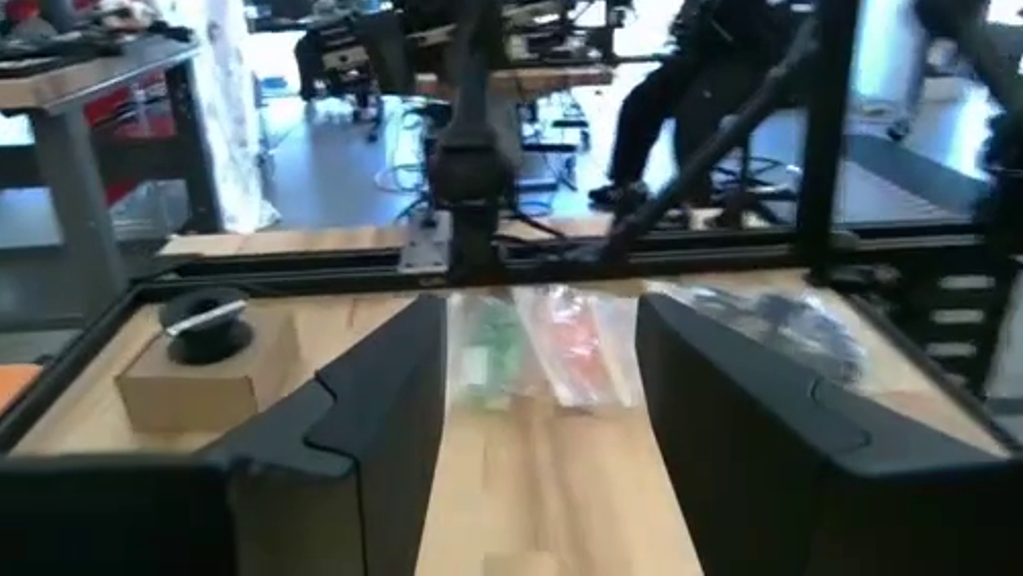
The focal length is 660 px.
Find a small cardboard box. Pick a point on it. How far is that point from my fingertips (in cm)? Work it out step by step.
Where the fingertips would meet: at (549, 329), depth ≈ 11.0 cm
Small cardboard box: at (182, 399), depth ≈ 50.6 cm
Forward = object depth - fingertip depth = 50.6 - 11.0 = 39.6 cm
Right of the fingertips ≈ -24.5 cm
Down from the fingertips ≈ 12.3 cm
Total distance = √(forward² + right² + down²) = √(39.6² + (-24.5)² + 12.3²) = 48.2 cm
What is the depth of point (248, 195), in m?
3.105
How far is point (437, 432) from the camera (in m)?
0.095
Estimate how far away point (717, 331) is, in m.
0.088
